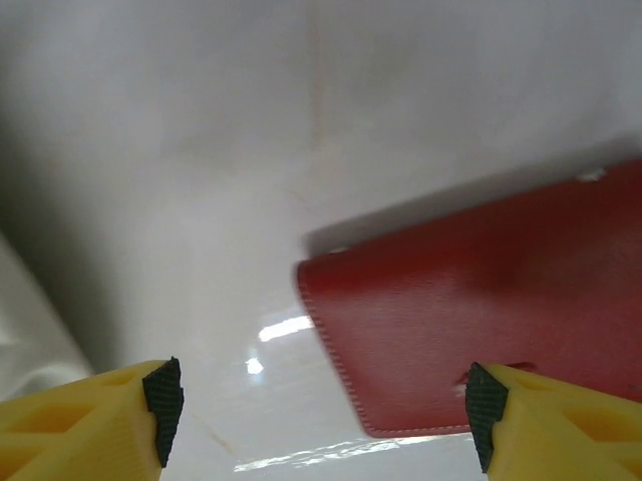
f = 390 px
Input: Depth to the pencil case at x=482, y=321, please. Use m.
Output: I'd say 0.115 metres.
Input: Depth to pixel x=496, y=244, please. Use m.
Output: I'd say 0.108 metres.
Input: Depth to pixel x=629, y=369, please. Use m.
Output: I'd say 0.110 metres.
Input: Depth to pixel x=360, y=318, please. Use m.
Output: I'd say 0.125 metres.
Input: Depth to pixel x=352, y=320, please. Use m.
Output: I'd say 0.127 metres.
